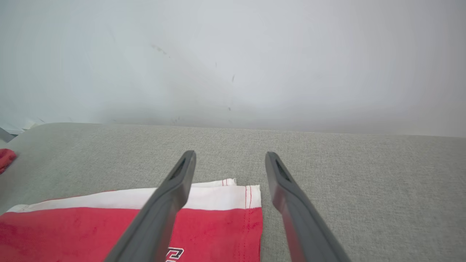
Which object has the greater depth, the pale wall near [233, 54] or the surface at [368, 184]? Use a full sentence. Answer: Comparing the surface at [368, 184] and the pale wall near [233, 54], the more distant object is the pale wall near [233, 54].
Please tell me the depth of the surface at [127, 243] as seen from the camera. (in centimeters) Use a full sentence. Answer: The depth of the surface at [127, 243] is 5.7 centimeters.
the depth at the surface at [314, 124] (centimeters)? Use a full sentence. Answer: The surface at [314, 124] is at a depth of 42.8 centimeters.
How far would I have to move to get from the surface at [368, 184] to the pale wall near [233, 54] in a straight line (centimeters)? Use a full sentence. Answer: The 3D distance between the surface at [368, 184] and the pale wall near [233, 54] comes to 31.8 centimeters.
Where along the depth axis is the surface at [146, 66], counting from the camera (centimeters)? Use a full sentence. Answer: From where the picture was taken, the surface at [146, 66] is about 44.6 centimeters away.
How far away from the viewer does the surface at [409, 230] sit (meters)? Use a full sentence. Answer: The surface at [409, 230] lies at roughly 0.146 meters from the camera.
